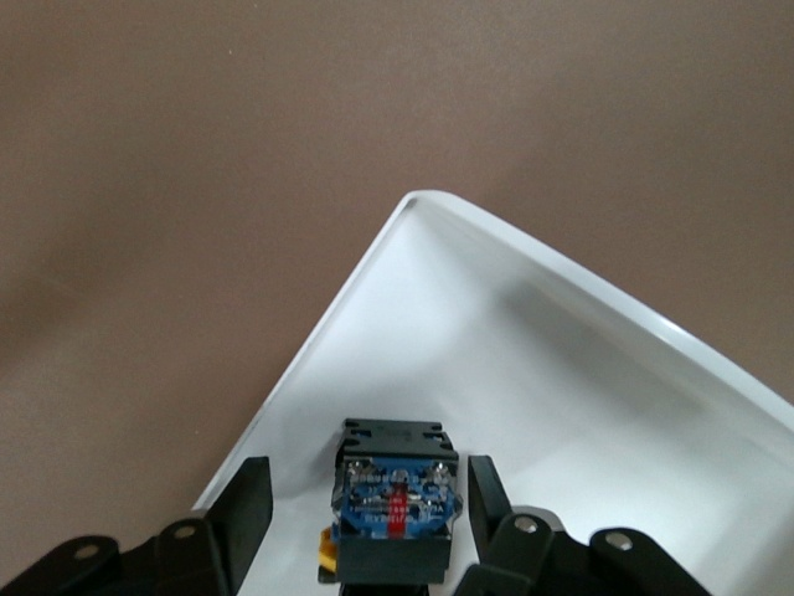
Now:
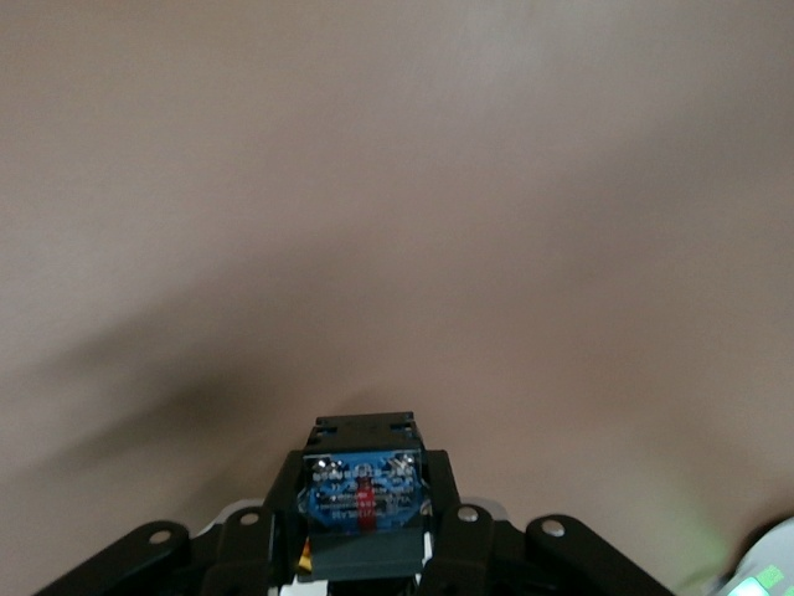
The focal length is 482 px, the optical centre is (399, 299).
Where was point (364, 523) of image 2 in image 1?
moved
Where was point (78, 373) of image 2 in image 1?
[65, 218]
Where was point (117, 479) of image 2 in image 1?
[152, 402]
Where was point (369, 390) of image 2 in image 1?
[525, 164]
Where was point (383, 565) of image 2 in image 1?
moved
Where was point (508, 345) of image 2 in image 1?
[725, 47]
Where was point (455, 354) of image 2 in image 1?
[647, 77]
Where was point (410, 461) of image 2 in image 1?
moved
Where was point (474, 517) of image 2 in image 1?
on the gripper
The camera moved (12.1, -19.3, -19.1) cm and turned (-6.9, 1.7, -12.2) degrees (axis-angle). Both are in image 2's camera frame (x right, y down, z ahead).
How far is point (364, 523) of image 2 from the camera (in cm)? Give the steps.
Same point in image 1: it moved, so can't triangulate
Depth ≈ 13.6 cm
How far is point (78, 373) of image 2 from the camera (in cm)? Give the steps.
Same point in image 1: (65, 218)
Lens distortion: small
Corrected for the turn = (65, 218) rotated by (6.9, -1.7, 12.2) degrees = (63, 79)
Disparity in y = 79 - 373 = -294 px
Pixels from centre = 79 - 299 = -220 px
Depth = (focal length · move down - pixels from centre · move ahead) / disparity = (482 · (-19.3) - (-220) · (-19.1)) / (-294) = (-9302.6 - 4202) / (-294) = -13504.6 / (-294) = 45.9 cm
